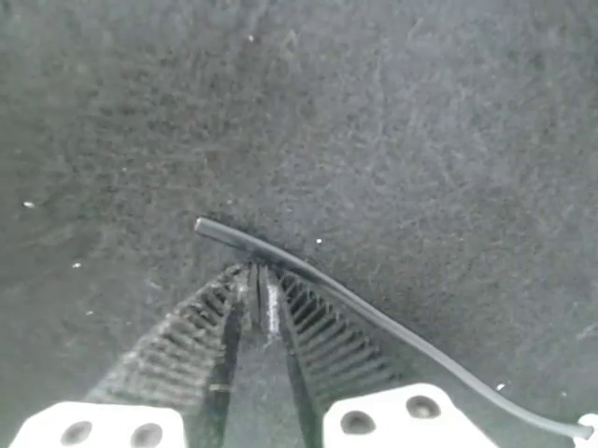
<question>What's the straight distance from pixel <358, 296> over to pixel <273, 138>?
A) 2 cm B) 5 cm C) 11 cm</question>
<answer>B</answer>
<question>Pixel <85, 68> to pixel <92, 309>, how far?
A) 3 cm B) 6 cm</question>
<answer>B</answer>
<question>Could you work out the distance between pixel <59, 108> and pixel <92, 342>?
A) 2 cm B) 1 cm C) 4 cm D) 6 cm</question>
<answer>D</answer>
<question>quick q: pixel <358, 296> farther from cam than pixel <457, 39>?
A) Yes B) No</question>
<answer>A</answer>
<question>Where along the depth axis is pixel <85, 68>, counting from the camera?
A) 4 cm B) 6 cm C) 15 cm D) 10 cm</question>
<answer>D</answer>
